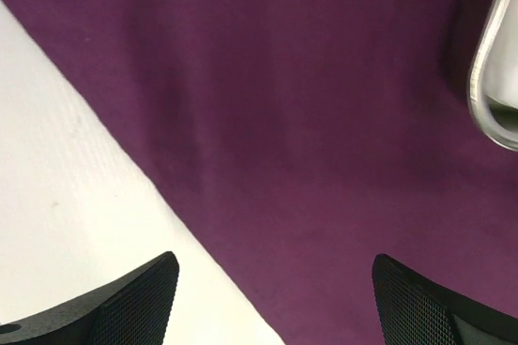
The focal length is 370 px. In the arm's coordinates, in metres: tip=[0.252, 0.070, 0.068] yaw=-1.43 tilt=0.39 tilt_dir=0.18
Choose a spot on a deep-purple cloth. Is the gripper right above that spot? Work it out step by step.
Deep-purple cloth: pixel (295, 119)
Going straight down, the gripper lands at: (277, 205)
Error right in the picture ≈ 0.008 m
Error up in the picture ≈ 0.046 m
Picture right, in the arm's axes = (cos(yaw), sin(yaw)) = (cos(-1.43), sin(-1.43)) = (0.140, -0.990)
Picture up, in the arm's axes = (-sin(yaw), cos(yaw)) = (0.990, 0.140)
Move = error right × picture right + error up × picture up = 0.008 × (0.140, -0.990) + 0.046 × (0.990, 0.140) = (0.047, -0.001) m
Goal = tip + move = (0.252, 0.070) + (0.047, -0.001) = (0.299, 0.069) m
Length of the move = √(0.047² + (-0.001)²) = 0.047 m
Lined up (within 0.02 m)? 0.047 ≥ 0.02, so no
